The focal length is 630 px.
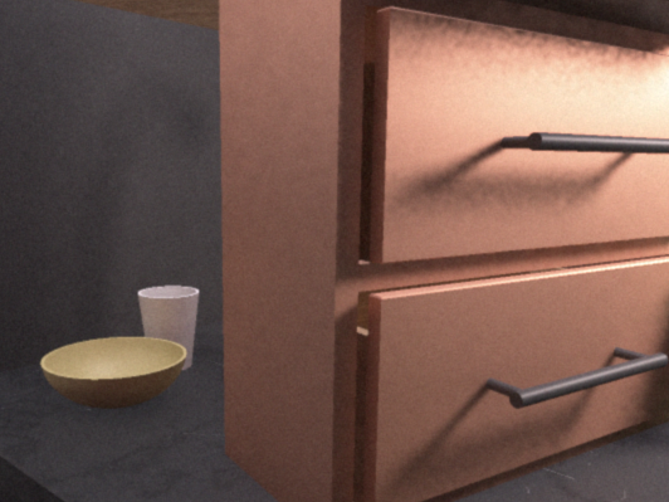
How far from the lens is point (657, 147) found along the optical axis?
0.446 meters

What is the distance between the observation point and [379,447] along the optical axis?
1.253 ft

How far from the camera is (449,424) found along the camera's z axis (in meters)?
0.415

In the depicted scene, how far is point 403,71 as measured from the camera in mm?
357

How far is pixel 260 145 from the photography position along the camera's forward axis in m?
0.424

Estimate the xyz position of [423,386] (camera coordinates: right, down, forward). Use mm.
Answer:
(55, 85, 397)

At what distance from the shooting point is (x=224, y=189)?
18.69 inches

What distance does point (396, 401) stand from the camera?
386 millimetres

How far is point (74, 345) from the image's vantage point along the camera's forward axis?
2.136ft

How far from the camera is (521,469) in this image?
485 mm
